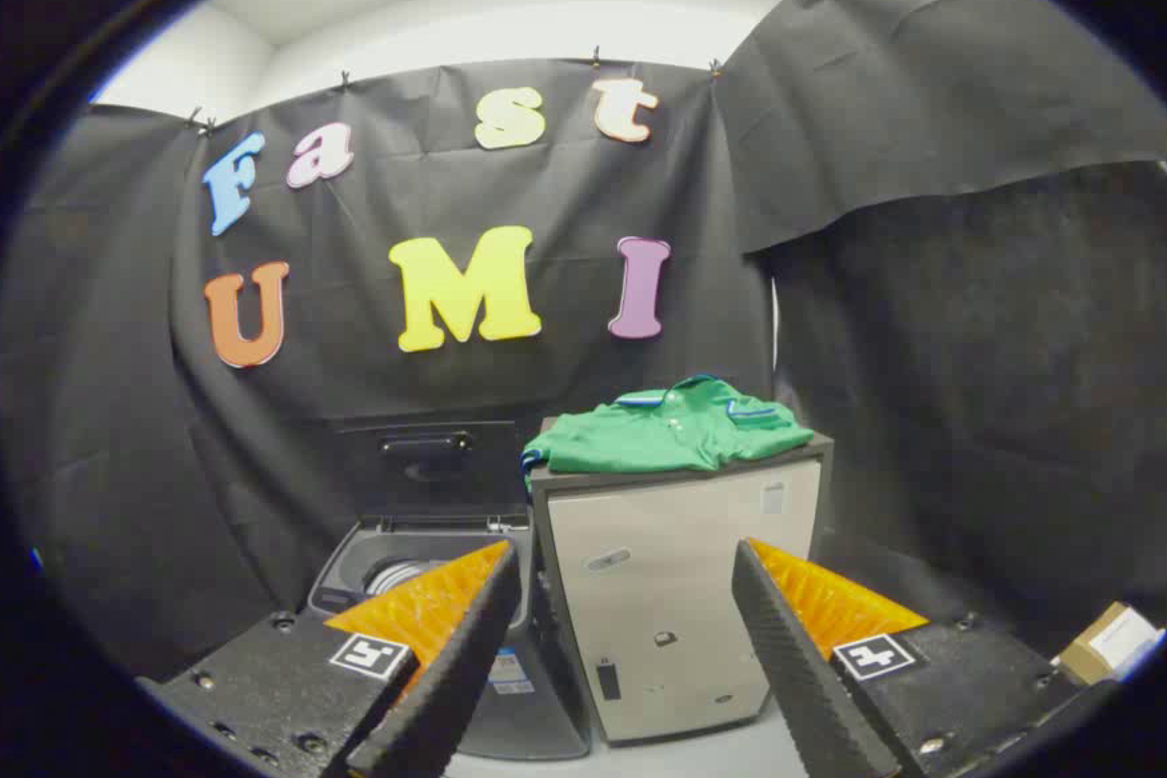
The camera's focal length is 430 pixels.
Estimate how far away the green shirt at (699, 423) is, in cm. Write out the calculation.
True span ~ 33.7 cm
Edge pixels: (551, 427), (795, 421)
Span in the image = sqrt((795 - 551)**2 + (427 - 421)**2) = 244 px
Depth = focal length * true span / span in the image = 430 * 33.7 / 244 = 59.4 cm
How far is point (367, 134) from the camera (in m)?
0.85
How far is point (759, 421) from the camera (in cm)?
53.4
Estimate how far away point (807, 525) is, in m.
0.53
